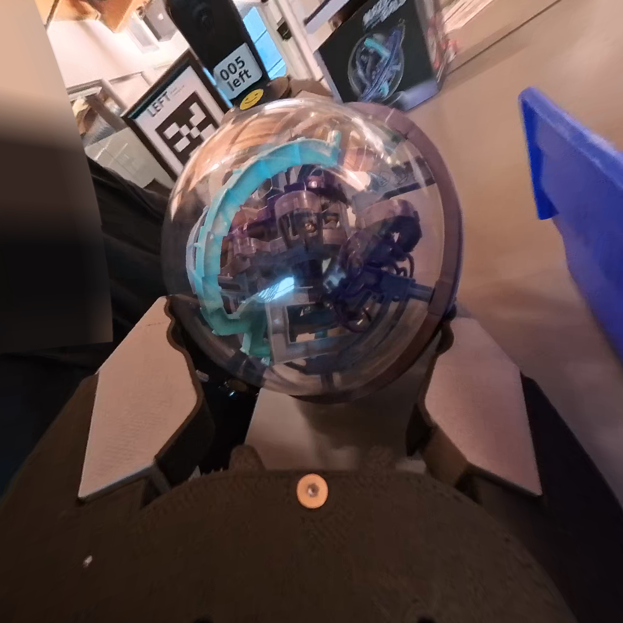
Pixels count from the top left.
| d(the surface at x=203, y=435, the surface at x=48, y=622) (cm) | 4 |
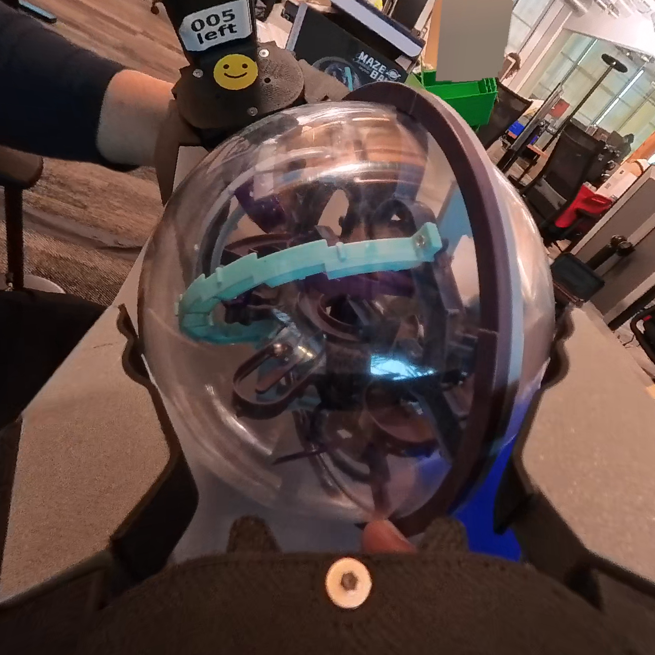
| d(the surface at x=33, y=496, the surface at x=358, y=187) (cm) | 10 |
